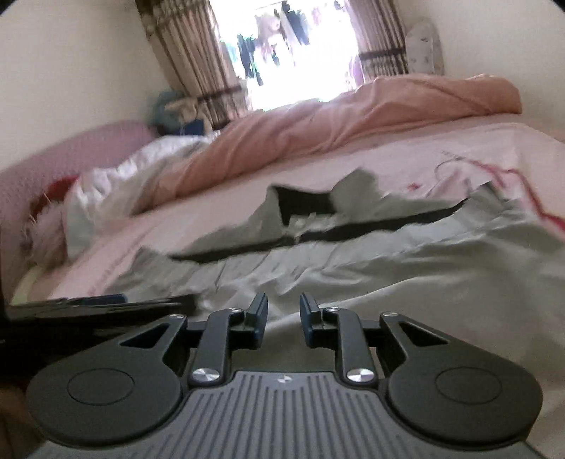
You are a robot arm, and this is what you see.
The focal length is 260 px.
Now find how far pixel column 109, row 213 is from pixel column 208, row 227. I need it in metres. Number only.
0.580
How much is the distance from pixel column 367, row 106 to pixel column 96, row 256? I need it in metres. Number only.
0.917
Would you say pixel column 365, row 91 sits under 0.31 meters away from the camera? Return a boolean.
False
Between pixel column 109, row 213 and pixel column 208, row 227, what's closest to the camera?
pixel column 208, row 227
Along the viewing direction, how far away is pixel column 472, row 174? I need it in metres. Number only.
0.315
